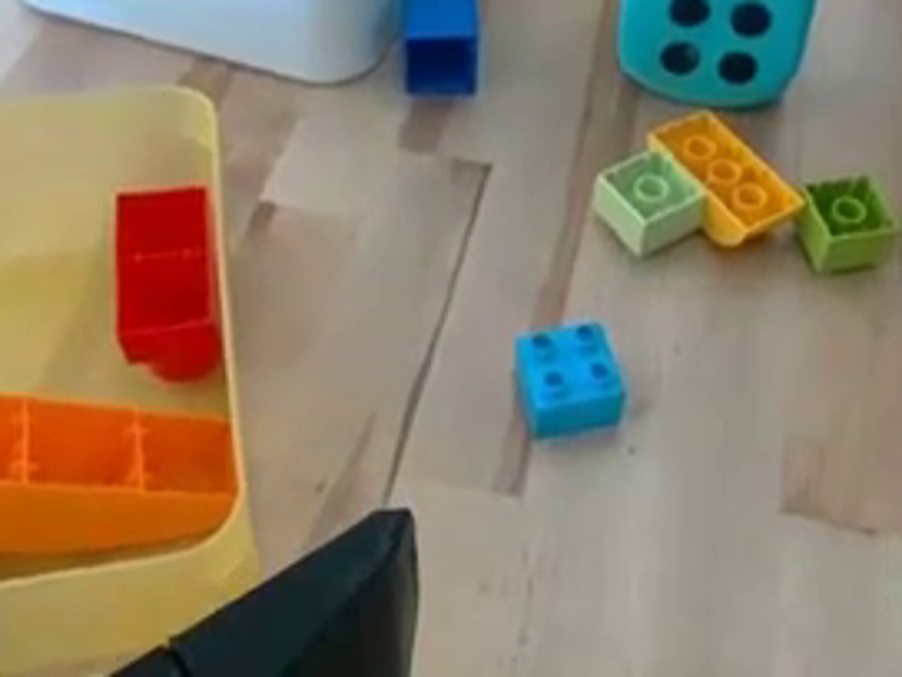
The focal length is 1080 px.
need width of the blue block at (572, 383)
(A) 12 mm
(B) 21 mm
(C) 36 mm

(C)

